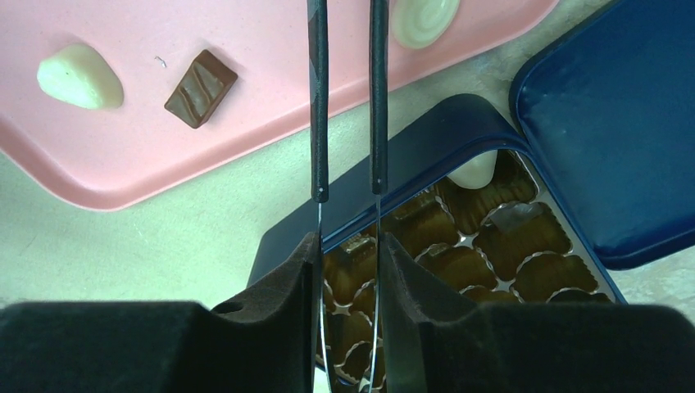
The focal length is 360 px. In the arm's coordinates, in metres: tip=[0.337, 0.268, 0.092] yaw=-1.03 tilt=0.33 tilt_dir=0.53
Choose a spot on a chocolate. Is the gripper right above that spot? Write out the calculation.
Chocolate: at (208, 79)
Where the gripper would land: (351, 157)
Error right in the image: about -0.069 m
Error up in the image: about 0.052 m
Image right, in the arm's axes = (cos(yaw), sin(yaw)) = (cos(-1.03), sin(-1.03)) = (0.515, -0.857)
Image up, in the arm's axes = (-sin(yaw), cos(yaw)) = (0.857, 0.515)
Move = error right * image right + error up * image up = -0.069 * (0.515, -0.857) + 0.052 * (0.857, 0.515) = (0.009, 0.086) m
Goal = tip + move = (0.337, 0.268) + (0.009, 0.086) = (0.346, 0.354) m
Distance to move = sqrt(0.009^2 + 0.086^2) = 0.086 m
Lined up (within 0.02 m)? 0.086 >= 0.02, so no
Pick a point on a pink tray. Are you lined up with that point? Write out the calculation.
Pink tray: at (107, 157)
Where the gripper would land: (351, 157)
Error right in the image: about -0.147 m
Error up in the image: about 0.003 m
Image right, in the arm's axes = (cos(yaw), sin(yaw)) = (cos(-1.03), sin(-1.03)) = (0.515, -0.857)
Image up, in the arm's axes = (-sin(yaw), cos(yaw)) = (0.857, 0.515)
Move = error right * image right + error up * image up = -0.147 * (0.515, -0.857) + 0.003 * (0.857, 0.515) = (-0.073, 0.128) m
Goal = tip + move = (0.337, 0.268) + (-0.073, 0.128) = (0.264, 0.396) m
Distance to move = sqrt((-0.073)^2 + 0.128^2) = 0.147 m
Lined up (within 0.02 m)? 0.147 >= 0.02, so no
